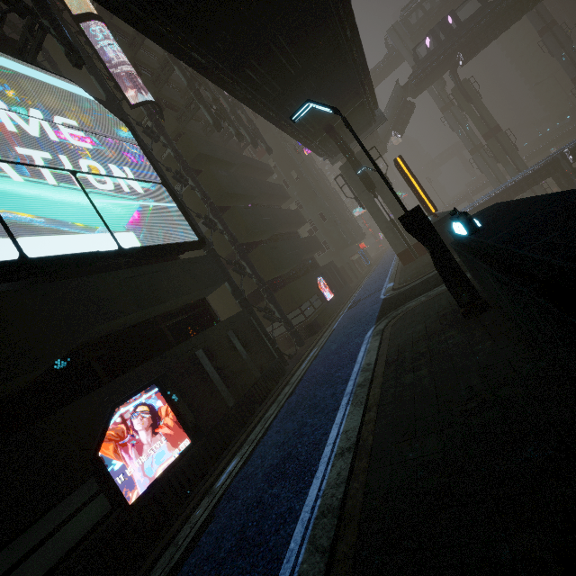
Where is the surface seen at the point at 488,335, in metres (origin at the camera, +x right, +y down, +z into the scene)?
(4.09, 0.97, 5.88)

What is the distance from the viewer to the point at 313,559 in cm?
357

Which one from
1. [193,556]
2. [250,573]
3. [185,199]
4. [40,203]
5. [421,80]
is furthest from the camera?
[421,80]

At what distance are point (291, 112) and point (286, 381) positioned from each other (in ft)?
44.9

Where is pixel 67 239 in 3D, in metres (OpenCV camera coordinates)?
(-6.17, -1.34, 8.04)

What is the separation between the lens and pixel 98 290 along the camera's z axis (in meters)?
8.29

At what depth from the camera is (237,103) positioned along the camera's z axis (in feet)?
86.8

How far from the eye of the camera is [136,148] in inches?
500

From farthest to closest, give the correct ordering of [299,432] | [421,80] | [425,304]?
[421,80], [425,304], [299,432]

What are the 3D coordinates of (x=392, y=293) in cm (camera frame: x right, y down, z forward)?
(557, 31, 1530)

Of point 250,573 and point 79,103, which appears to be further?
point 79,103

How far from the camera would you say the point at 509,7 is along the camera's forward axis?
3372 cm

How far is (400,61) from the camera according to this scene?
5559cm

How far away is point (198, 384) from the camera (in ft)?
30.0

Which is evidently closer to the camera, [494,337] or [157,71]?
[494,337]

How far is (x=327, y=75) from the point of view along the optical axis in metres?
14.3

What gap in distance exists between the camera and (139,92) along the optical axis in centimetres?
1725

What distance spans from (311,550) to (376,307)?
1197 cm

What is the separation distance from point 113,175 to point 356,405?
11.4 meters

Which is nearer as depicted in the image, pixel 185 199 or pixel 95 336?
pixel 95 336

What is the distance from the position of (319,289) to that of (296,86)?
12.6 meters

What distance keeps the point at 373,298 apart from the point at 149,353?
1266 centimetres

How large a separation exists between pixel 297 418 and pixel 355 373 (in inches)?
80.3
